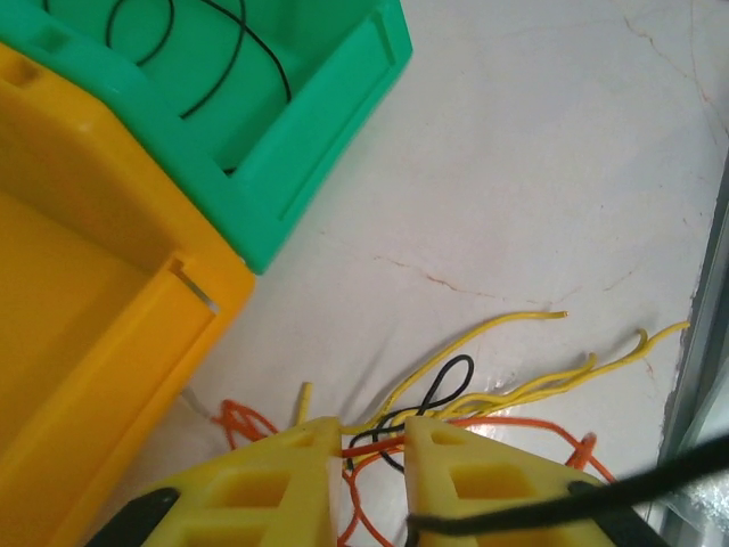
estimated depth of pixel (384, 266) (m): 0.186
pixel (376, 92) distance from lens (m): 0.174
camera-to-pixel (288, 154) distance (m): 0.144
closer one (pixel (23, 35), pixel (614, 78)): pixel (23, 35)
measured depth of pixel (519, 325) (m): 0.192
